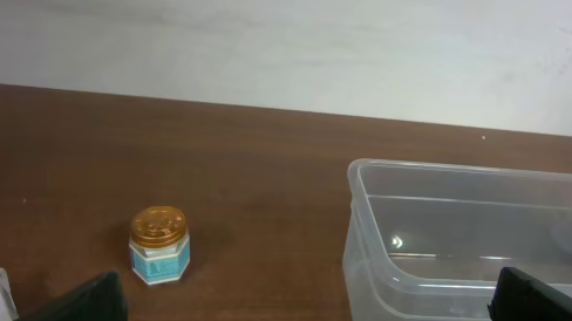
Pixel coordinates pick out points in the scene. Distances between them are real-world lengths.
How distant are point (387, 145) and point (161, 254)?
0.377 metres

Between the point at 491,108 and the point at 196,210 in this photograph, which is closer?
the point at 196,210

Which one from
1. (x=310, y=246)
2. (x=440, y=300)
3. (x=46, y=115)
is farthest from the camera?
(x=46, y=115)

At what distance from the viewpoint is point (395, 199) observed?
326 mm

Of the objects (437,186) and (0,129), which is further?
(0,129)

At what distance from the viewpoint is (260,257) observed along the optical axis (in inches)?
13.45

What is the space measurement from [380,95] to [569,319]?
0.588 metres

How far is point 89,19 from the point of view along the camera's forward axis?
55.6 centimetres

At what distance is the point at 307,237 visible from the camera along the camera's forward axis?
14.57 inches

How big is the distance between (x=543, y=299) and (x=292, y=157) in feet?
1.409

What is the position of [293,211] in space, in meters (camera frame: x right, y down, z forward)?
(0.009, 0.054, 0.403)

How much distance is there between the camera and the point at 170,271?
29.9 cm

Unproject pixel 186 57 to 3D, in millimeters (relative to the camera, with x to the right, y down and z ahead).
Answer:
(-149, -156, 587)

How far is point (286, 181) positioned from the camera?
451 millimetres

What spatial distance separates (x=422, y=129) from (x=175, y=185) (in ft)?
1.359

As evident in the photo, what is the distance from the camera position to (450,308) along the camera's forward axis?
218 millimetres

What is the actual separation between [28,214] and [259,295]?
0.226 m

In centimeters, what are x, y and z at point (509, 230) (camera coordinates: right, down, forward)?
(21.2, 6.6, 34.6)

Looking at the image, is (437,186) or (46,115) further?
(46,115)

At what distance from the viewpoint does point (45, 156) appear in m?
0.445

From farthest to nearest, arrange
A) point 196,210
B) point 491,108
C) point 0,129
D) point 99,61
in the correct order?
point 491,108 → point 99,61 → point 0,129 → point 196,210

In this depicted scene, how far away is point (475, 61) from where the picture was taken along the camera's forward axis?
602 mm

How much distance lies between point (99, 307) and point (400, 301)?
18.5cm
